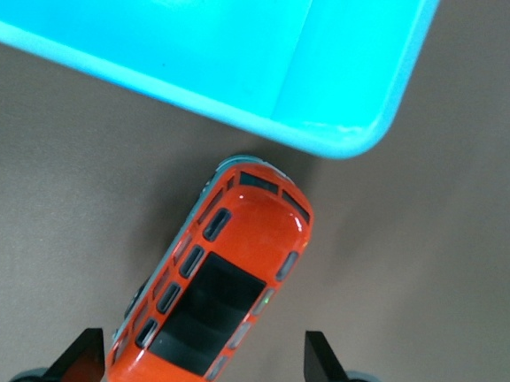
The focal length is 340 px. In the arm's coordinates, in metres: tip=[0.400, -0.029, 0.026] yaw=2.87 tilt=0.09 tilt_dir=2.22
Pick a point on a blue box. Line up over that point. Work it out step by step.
Blue box: at (307, 74)
Spot straight below the gripper: (207, 338)
Offset right in the picture ≈ 0.046 m
Offset up in the picture ≈ 0.121 m
Picture right, in the arm's axes = (cos(yaw), sin(yaw)) = (cos(2.87), sin(2.87)) = (-0.963, 0.268)
Picture up, in the arm's axes = (-sin(yaw), cos(yaw)) = (-0.268, -0.963)
Move = offset right × picture right + offset up × picture up = 0.046 × (-0.963, 0.268) + 0.121 × (-0.268, -0.963) = (-0.077, -0.104) m
New position = tip + move = (0.400, -0.029) + (-0.077, -0.104) = (0.323, -0.133) m
Length of the move = √((-0.077)² + (-0.104)²) = 0.129 m
Lined up before the move (within 0.02 m)? 0.129 ≥ 0.02, so no
